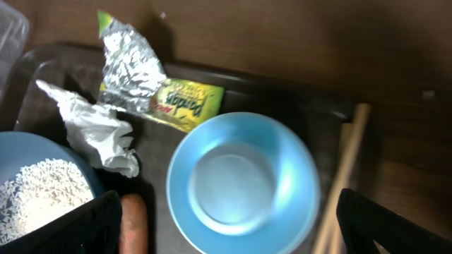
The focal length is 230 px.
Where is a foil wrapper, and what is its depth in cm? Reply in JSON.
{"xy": [134, 73], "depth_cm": 23.4}
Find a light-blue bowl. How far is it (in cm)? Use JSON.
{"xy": [244, 189], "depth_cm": 14.2}
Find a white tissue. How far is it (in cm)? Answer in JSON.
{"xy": [96, 130], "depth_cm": 23.1}
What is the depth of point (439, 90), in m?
0.22
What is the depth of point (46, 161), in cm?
25.0
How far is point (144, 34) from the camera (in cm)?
26.9
